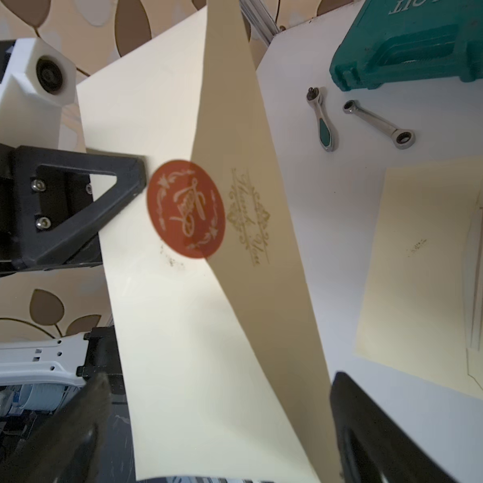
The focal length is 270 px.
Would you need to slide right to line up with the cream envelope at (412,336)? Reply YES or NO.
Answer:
YES.
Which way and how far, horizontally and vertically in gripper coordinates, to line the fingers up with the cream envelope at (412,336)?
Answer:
Right by 18.7 cm; down by 10.8 cm.
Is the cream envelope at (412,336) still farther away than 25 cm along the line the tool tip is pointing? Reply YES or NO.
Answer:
NO.
